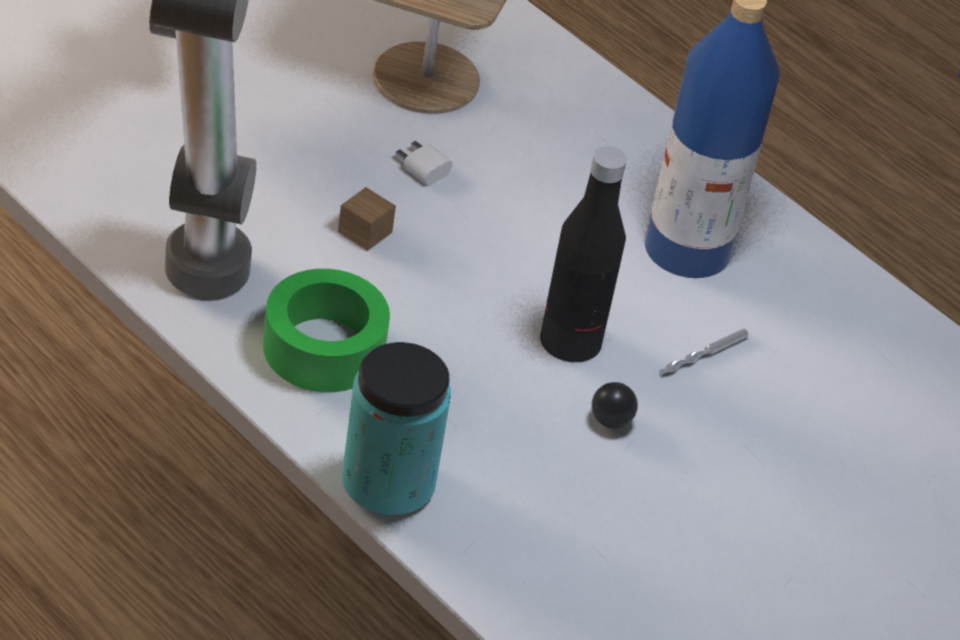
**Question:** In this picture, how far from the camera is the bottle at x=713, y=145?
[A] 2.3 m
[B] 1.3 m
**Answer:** A

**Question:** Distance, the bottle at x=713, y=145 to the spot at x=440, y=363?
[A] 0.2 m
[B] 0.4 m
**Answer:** B

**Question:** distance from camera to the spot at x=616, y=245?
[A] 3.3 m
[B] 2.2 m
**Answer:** B

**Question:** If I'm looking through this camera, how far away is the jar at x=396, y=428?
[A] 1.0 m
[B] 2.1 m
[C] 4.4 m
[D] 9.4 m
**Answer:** B

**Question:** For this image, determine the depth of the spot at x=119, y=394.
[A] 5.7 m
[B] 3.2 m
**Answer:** B

